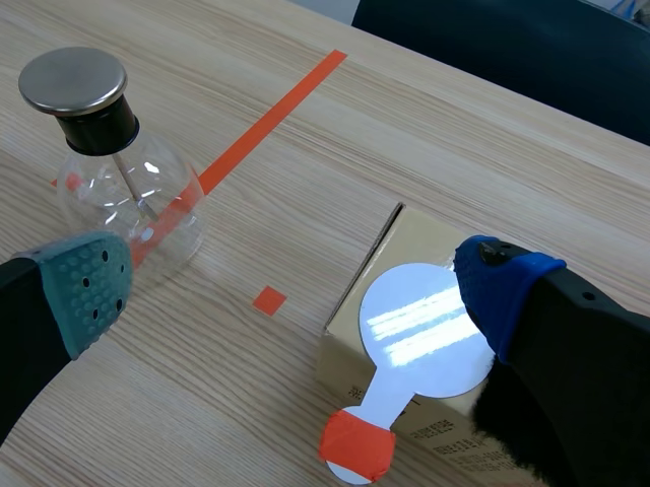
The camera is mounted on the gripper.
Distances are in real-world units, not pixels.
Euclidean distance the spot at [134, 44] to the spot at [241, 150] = 24 cm
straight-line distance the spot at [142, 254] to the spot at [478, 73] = 47 cm
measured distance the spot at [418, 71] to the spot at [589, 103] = 21 cm
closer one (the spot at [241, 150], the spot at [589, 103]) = The spot at [241, 150]
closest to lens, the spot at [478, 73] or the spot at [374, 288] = The spot at [374, 288]
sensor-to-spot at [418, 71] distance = 50 cm
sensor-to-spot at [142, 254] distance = 27 cm
